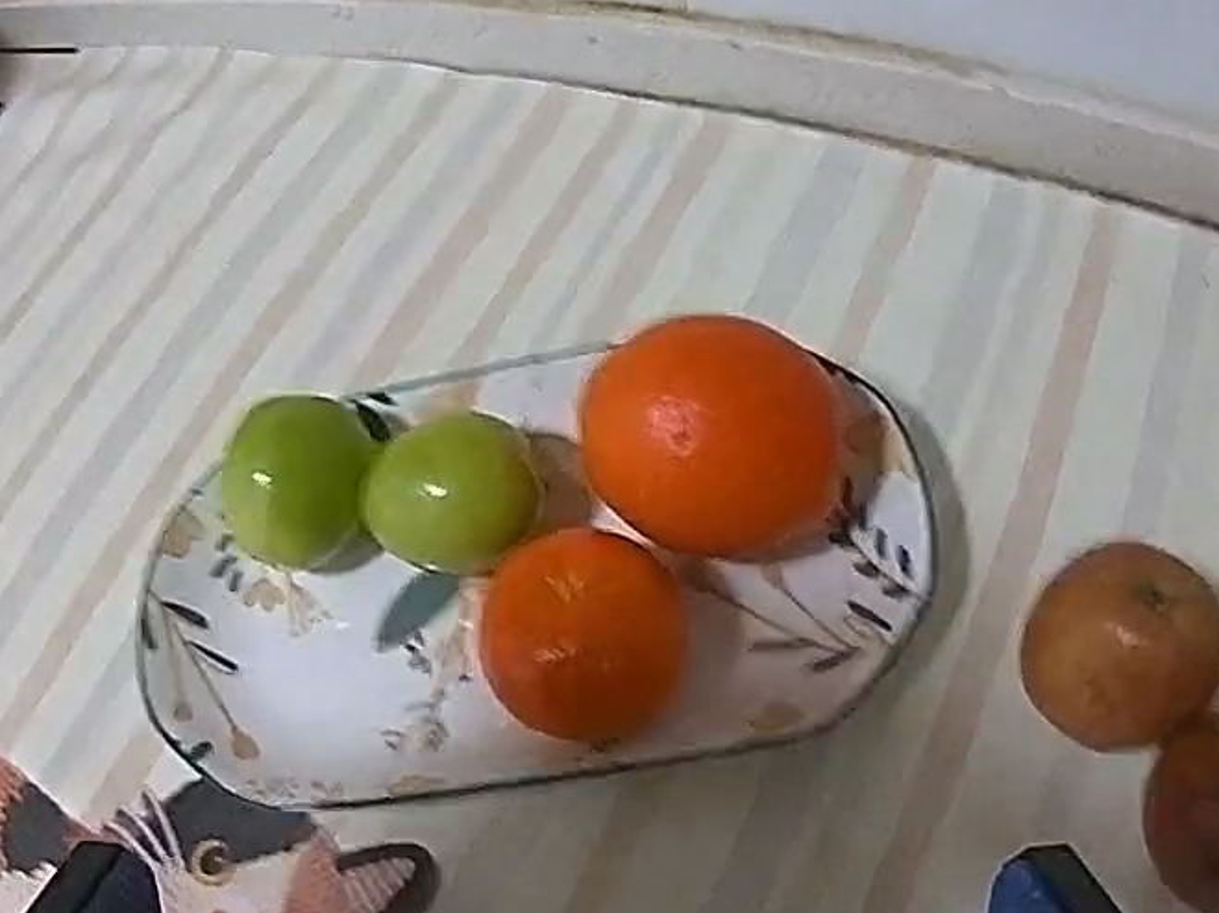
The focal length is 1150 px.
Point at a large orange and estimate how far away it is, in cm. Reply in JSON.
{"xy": [705, 427], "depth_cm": 33.5}
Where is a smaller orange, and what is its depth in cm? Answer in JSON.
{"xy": [581, 634], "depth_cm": 33.4}
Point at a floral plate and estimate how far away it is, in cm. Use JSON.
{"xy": [335, 686], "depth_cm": 39.6}
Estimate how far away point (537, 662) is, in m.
0.336
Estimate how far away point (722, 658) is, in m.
0.373
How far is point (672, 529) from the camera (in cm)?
35.0
